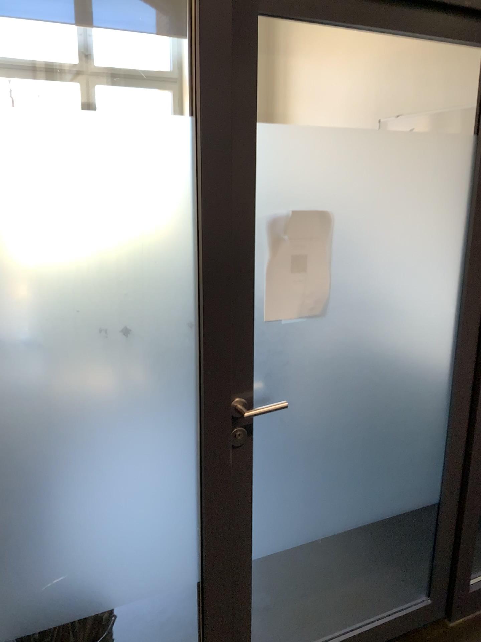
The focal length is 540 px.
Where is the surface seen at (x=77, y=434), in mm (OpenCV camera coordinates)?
(-384, 284, 1274)

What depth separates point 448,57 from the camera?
3180mm

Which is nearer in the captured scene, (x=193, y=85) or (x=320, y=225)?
(x=193, y=85)

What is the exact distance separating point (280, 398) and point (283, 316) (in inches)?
9.3

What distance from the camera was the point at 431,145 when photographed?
1.54 meters

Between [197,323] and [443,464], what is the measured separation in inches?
43.5

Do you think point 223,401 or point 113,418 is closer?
point 113,418

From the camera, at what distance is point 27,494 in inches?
49.1

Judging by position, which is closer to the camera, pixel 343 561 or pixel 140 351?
pixel 140 351

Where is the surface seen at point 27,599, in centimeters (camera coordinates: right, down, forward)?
(-52, 69, 131)

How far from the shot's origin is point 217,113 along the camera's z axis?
4.03 ft

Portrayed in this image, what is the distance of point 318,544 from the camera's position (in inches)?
95.0

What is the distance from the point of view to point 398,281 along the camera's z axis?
63.6 inches

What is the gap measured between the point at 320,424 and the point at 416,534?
1330 mm

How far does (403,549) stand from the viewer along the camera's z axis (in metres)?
2.42

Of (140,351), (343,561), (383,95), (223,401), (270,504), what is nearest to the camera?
(140,351)

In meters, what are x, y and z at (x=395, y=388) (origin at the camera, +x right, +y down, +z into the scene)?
(0.50, 0.24, 1.71)

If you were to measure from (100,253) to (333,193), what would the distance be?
2.10ft

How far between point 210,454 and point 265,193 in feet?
2.28

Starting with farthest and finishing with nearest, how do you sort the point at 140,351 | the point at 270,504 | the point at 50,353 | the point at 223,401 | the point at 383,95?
the point at 383,95 > the point at 270,504 > the point at 223,401 > the point at 140,351 > the point at 50,353

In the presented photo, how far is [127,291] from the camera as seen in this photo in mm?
1251

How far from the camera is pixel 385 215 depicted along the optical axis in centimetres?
154

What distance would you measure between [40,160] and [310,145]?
26.4 inches
